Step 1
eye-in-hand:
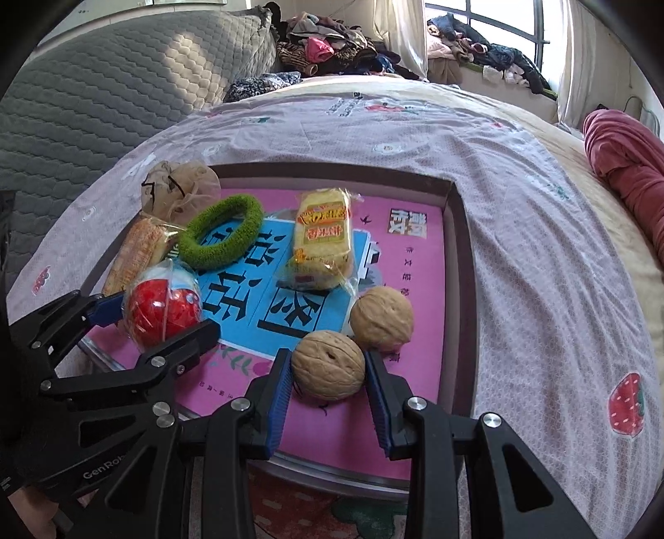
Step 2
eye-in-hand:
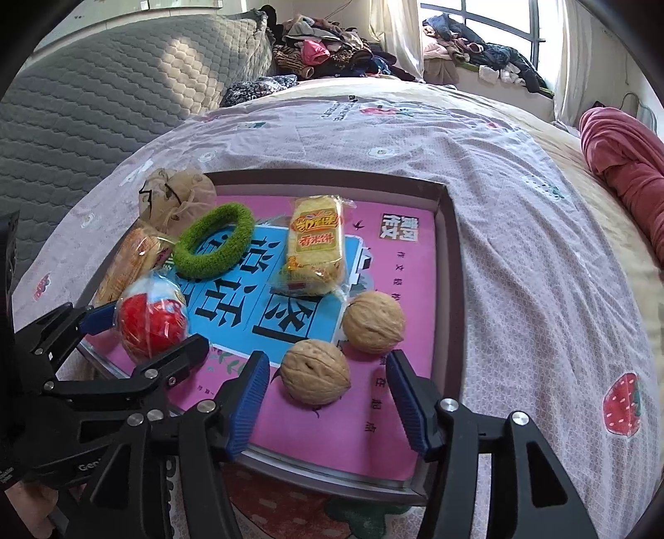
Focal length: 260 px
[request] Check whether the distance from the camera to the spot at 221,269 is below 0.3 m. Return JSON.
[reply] {"value": true}
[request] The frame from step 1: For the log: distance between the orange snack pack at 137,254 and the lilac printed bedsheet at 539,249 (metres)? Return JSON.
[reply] {"value_m": 0.342}
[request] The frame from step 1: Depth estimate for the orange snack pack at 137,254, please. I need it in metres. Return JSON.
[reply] {"value_m": 0.155}
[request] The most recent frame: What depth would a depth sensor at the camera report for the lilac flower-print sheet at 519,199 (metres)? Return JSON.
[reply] {"value_m": 0.219}
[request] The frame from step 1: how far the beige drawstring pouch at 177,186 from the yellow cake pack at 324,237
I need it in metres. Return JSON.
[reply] {"value_m": 0.160}
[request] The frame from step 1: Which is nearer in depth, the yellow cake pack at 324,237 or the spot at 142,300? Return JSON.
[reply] {"value": "spot at 142,300"}
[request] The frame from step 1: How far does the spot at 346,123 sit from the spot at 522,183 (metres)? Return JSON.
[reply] {"value_m": 0.276}
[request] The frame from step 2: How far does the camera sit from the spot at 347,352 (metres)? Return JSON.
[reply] {"value_m": 0.143}
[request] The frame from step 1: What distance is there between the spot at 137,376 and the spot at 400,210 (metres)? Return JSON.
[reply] {"value_m": 0.215}
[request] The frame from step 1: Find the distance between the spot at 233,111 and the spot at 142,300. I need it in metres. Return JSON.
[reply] {"value_m": 0.631}
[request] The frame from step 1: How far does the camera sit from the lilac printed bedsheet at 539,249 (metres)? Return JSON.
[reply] {"value_m": 0.172}
